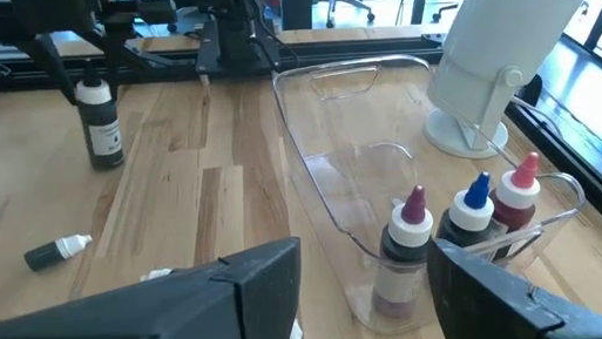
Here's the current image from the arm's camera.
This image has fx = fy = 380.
1. With a gradient filter shading the upper part of the frame, which of the red-labelled bottle at column 515, row 194 or the dark bottle at column 97, row 113 receives heavier shading?
The dark bottle.
2. A scan reads the image's pixels row by row starting from the bottom. Which does it reach first, the red-labelled bottle at column 515, row 194 or the dark bottle at column 97, row 113?
The red-labelled bottle.
3. If the picture were reflected across its vertical centre line, is the red-labelled bottle at column 515, row 194 then to the right or left of the dark bottle at column 97, row 113?
Left.
4. If this photo were flipped left-to-right, would the dark bottle at column 97, row 113 be to the right or left of the red-labelled bottle at column 515, row 194?
Right.
